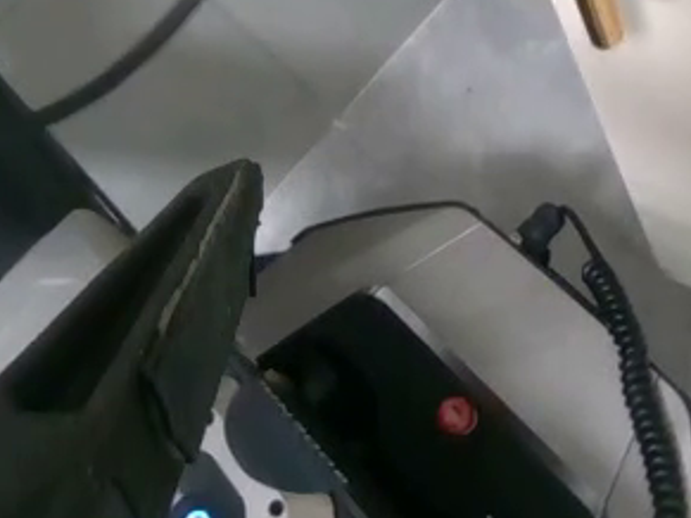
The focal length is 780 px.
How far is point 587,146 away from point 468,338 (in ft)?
0.85

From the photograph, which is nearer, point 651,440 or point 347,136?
point 651,440

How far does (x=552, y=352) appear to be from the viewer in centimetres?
73.5

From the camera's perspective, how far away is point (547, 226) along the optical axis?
0.77 metres

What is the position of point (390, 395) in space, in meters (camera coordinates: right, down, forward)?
(0.049, 0.134, 0.781)

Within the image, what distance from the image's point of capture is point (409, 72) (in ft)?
3.18

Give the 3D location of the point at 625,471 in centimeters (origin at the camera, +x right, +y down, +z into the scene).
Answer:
(26.2, 20.0, 70.4)

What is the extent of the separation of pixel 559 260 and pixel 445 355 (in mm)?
165

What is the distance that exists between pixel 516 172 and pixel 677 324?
250 mm

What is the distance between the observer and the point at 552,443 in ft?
2.38

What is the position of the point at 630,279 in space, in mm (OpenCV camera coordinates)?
(300, 23, 783)

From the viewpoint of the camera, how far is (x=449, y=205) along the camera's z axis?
0.79 meters

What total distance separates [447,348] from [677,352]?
23.3cm

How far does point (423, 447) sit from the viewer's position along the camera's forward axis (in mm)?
760

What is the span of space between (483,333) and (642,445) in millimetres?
183

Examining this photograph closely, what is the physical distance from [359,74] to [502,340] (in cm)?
40.4

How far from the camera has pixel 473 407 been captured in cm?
74.9

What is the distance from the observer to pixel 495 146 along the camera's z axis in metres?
0.89

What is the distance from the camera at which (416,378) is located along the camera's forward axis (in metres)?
0.78

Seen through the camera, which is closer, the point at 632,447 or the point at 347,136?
the point at 632,447
